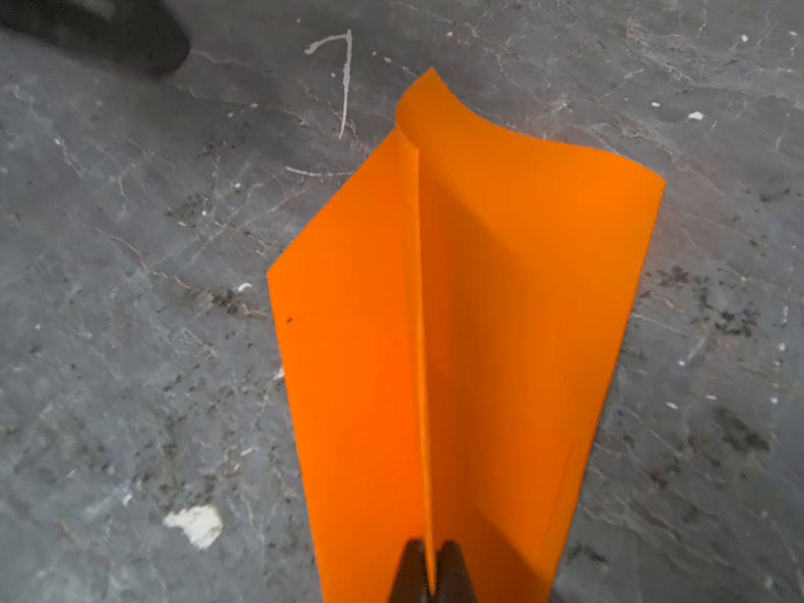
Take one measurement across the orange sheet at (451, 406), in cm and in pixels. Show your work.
True size ≈ 8.4 cm
Edge pixels: (283, 359), (590, 446)
Size in the image = √((590 − 283)² + (446 − 359)²) = 319 px
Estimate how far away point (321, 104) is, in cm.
18.9
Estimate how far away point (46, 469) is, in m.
0.11
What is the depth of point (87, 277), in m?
0.14
